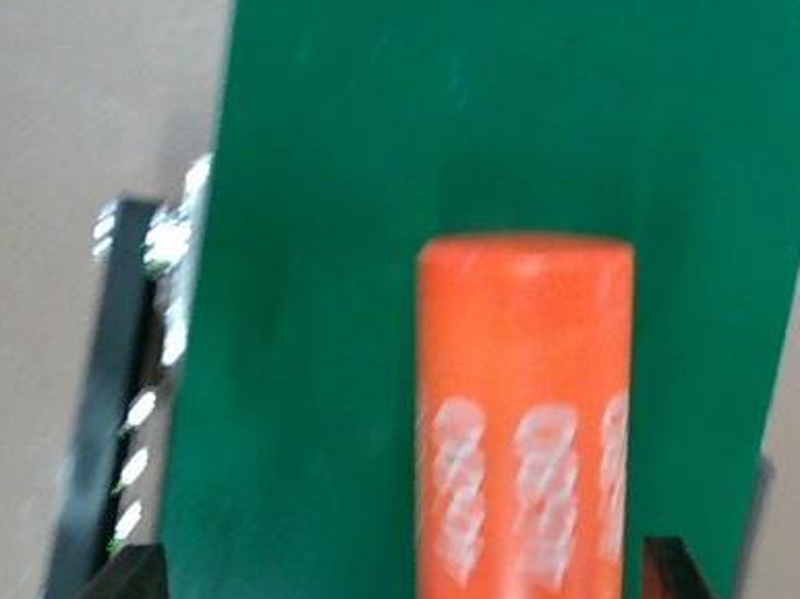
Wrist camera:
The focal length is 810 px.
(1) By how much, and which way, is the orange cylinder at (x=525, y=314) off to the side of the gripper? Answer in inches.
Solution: Best guess: 0.9 inches to the right.
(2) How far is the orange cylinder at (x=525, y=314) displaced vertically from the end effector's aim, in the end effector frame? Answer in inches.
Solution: Should be 2.0 inches up.
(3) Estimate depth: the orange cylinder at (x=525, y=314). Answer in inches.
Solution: It's about 6.0 inches away.
